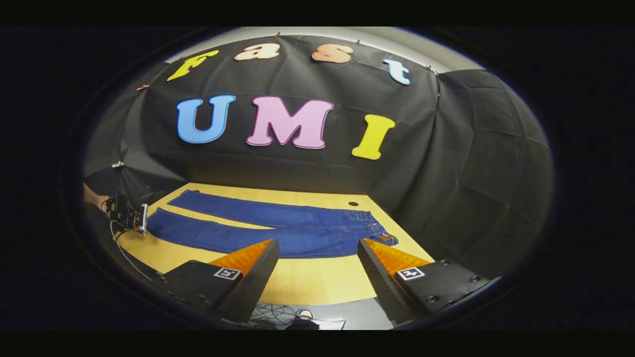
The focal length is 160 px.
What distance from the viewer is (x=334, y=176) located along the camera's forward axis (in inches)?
31.81

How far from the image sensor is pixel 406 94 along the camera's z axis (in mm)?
616

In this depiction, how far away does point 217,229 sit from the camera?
1.352ft

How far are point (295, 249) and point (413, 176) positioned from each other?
818 mm

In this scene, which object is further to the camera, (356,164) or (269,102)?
(356,164)

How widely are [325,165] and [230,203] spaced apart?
48.0 cm

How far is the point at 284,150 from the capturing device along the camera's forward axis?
69.0 cm

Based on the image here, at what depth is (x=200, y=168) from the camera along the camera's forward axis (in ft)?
2.10

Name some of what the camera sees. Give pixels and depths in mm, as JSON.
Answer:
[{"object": "table", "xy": [307, 280], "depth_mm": 306}, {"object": "jeans", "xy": [278, 231], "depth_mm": 476}]

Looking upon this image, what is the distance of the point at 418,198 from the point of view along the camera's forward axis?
2.737ft

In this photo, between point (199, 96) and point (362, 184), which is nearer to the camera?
point (199, 96)

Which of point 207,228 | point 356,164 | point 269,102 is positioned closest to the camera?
point 207,228

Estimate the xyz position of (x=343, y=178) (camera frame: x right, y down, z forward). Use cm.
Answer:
(12.9, -2.2, 82.4)

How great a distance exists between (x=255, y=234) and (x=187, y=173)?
597 millimetres

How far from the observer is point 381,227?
0.61 meters

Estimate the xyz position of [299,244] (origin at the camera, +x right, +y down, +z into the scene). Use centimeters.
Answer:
(-5.5, 20.7, 43.3)

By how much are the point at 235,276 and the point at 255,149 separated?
0.68m

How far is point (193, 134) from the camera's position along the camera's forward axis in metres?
0.54
